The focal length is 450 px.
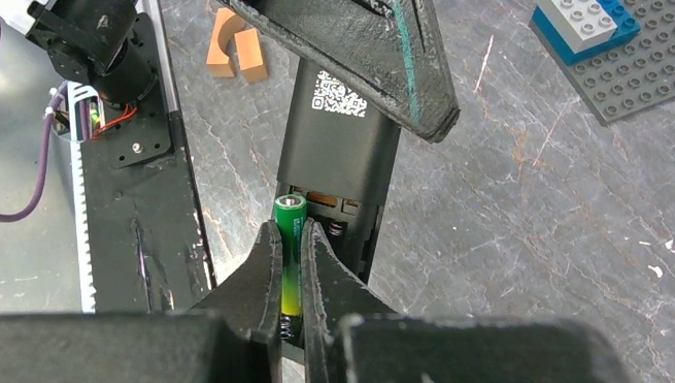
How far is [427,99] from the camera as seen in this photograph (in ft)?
0.428

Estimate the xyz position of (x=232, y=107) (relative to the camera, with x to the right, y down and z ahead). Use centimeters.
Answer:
(-11.3, -8.9, 46.6)

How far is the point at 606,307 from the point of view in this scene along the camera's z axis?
370 mm

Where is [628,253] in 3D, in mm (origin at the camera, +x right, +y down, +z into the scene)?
(234, 50, 381)

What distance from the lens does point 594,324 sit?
1.203 feet

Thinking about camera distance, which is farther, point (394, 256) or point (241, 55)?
point (241, 55)

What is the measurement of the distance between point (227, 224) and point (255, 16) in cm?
31.2

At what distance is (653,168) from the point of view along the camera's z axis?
0.403m

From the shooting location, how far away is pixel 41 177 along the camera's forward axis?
0.432 meters

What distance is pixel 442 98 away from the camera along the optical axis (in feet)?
0.424

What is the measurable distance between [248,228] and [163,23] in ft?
0.948

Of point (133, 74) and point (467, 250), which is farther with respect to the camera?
point (133, 74)

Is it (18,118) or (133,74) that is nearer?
(133,74)

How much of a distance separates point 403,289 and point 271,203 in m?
0.144

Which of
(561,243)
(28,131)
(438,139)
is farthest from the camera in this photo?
(28,131)

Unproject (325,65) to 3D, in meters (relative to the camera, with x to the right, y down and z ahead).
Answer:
(-0.004, -0.038, 0.134)

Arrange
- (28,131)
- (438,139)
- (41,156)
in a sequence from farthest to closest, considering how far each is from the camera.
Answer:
(28,131)
(41,156)
(438,139)

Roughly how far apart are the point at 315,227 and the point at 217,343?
0.095m

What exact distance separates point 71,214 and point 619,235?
512mm

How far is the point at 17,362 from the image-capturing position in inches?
1.20

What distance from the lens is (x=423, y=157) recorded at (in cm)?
42.7

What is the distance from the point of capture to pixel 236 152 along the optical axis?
0.448m

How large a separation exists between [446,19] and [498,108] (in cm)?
11.7
